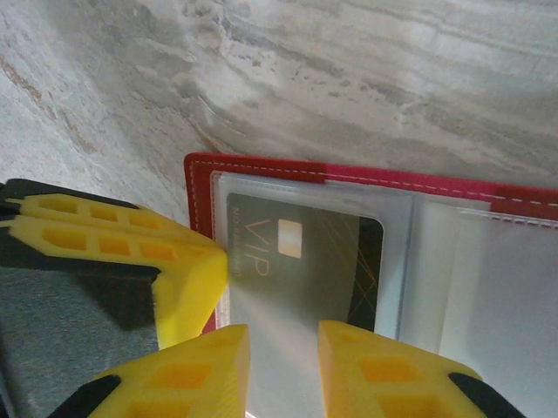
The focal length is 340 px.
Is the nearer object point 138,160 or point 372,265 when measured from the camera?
point 372,265

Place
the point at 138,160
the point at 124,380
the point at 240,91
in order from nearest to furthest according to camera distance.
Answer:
the point at 124,380, the point at 240,91, the point at 138,160

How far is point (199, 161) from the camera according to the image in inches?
4.90

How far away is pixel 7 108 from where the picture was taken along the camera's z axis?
0.716ft

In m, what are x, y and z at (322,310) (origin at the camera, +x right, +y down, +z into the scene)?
(0.013, 0.031, 0.103)

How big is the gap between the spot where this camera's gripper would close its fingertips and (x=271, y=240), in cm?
3.0

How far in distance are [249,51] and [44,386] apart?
0.104 meters

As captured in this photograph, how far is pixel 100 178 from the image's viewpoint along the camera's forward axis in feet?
0.576

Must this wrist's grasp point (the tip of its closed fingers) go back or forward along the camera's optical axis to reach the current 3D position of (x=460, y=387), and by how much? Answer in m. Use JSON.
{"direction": "back", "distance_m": 0.035}

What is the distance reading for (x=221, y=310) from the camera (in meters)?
0.135

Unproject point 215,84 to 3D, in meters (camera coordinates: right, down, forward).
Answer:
(-0.022, -0.042, 0.115)

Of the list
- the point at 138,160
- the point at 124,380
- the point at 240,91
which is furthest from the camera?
the point at 138,160

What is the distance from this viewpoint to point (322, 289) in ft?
0.333

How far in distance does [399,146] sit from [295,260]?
0.045 m

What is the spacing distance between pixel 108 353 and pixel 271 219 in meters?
0.057

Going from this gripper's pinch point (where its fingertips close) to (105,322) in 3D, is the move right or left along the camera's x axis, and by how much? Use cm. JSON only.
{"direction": "left", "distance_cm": 4.3}

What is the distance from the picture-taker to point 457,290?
0.088m

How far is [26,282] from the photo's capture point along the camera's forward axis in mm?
70

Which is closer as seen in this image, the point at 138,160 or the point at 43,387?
the point at 43,387

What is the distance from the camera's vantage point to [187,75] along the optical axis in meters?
0.121

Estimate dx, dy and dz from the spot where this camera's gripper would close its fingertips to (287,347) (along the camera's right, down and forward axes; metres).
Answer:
(0.001, 0.011, 0.022)

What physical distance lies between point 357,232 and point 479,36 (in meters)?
0.052

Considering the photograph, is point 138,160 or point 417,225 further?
point 138,160

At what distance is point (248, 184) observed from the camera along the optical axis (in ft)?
0.360

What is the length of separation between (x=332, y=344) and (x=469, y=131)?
5.7 centimetres

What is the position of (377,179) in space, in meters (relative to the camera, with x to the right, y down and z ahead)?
(0.026, -0.008, 0.090)
